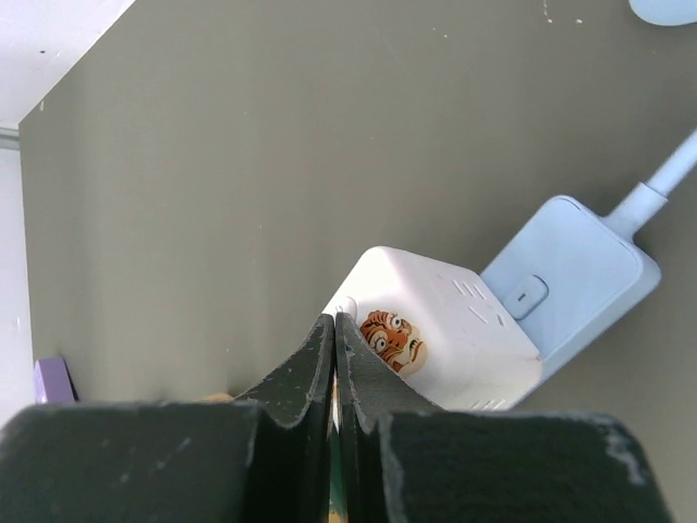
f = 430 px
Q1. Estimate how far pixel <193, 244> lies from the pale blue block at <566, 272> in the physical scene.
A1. Roughly 12 in.

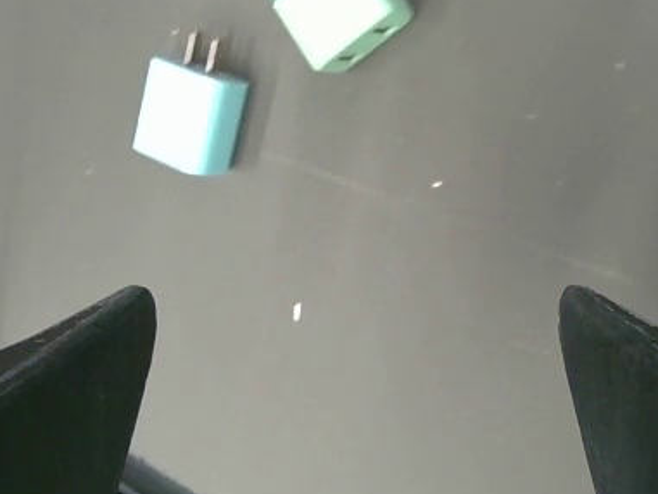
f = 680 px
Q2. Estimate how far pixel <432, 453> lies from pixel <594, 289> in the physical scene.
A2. Roughly 4 in.

